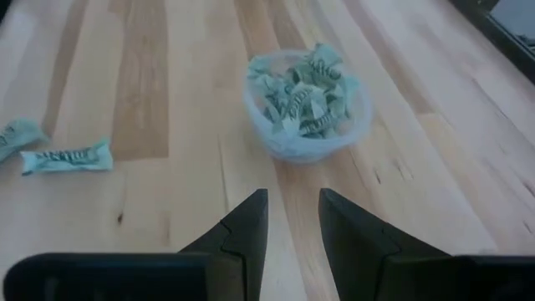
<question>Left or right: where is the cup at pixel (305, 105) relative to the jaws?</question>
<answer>For the cup at pixel (305, 105), it's right.</answer>
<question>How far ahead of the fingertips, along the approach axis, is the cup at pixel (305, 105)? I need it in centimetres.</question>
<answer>About 10.1 centimetres along the axis.</answer>
